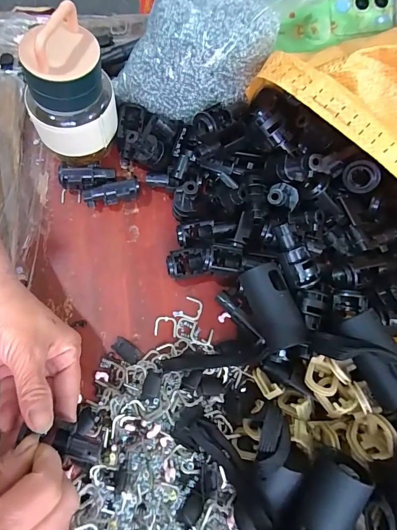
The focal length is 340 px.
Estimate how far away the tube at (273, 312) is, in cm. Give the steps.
Edge pixels: (255, 266), (290, 348)
Actual size ≈ 6.7 cm
Size in the image = √((290 − 255)² + (348 − 266)²) = 89 px
Depth = focal length × actual size ÷ size in the image = 340 × 6.7 ÷ 89 = 25.6 cm
